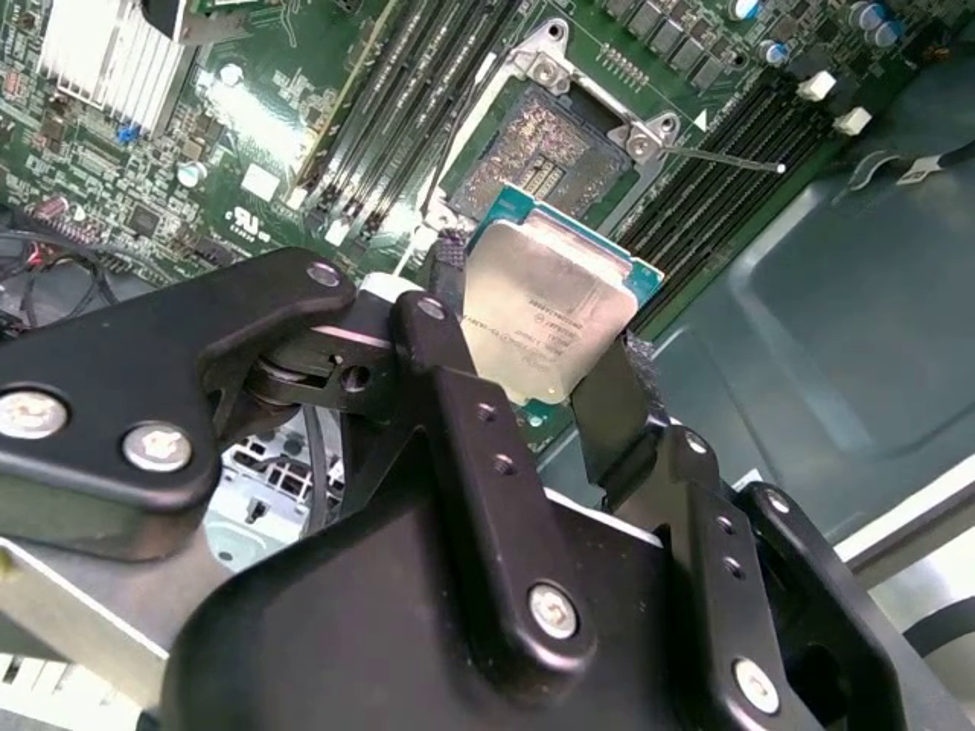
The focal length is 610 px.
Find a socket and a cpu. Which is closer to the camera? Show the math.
Socket: at (546, 145), depth ≈ 24.0 cm
Cpu: at (546, 312), depth ≈ 14.6 cm
Depths: 14.6 < 24.0
Closer: cpu
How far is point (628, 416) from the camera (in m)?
0.135
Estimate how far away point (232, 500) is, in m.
0.241
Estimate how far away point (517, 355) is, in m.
0.152
